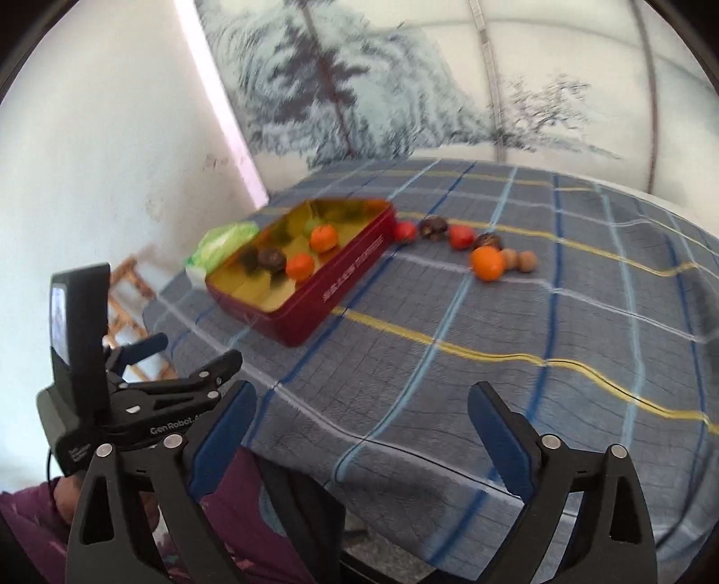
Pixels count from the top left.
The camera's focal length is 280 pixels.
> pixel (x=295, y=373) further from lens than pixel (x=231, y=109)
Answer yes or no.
no
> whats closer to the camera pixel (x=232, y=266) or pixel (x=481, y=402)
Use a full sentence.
In the depth comparison of pixel (x=232, y=266) and pixel (x=481, y=402), the closer one is pixel (x=481, y=402).
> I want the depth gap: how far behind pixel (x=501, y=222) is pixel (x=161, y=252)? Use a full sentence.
The depth of pixel (x=161, y=252) exceeds that of pixel (x=501, y=222) by 512 millimetres.
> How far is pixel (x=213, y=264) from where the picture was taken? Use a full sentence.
The distance between the lens and pixel (x=213, y=264) is 368 millimetres.
